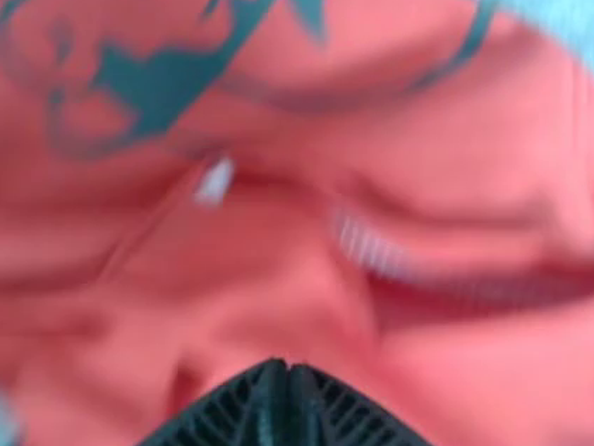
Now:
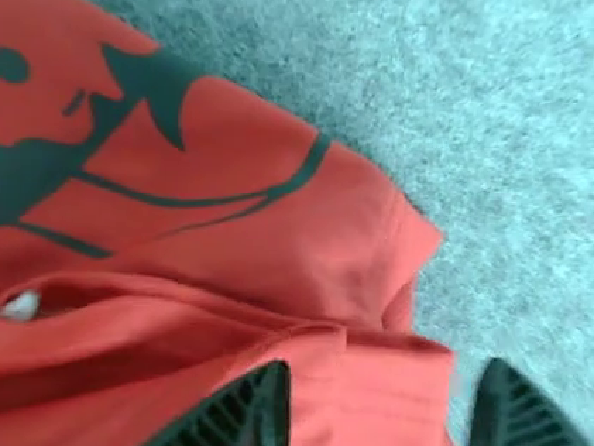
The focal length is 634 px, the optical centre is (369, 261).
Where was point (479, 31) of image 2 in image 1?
out of view
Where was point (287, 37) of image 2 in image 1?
out of view
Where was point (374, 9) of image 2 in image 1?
out of view
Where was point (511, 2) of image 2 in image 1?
out of view
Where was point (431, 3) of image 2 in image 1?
out of view
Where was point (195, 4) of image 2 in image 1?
out of view
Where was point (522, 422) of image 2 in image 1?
on the gripper
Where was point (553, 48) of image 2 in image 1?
out of view
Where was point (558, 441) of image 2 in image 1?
on the gripper
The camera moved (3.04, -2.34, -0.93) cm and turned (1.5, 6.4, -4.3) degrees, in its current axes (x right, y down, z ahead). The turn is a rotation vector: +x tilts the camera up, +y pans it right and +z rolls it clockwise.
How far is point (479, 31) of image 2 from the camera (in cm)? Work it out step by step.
In image 1: out of view, so can't triangulate
Estimated depth: about 19.0 cm
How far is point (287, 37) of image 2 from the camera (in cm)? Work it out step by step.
In image 1: out of view, so can't triangulate
Estimated depth: about 18.2 cm
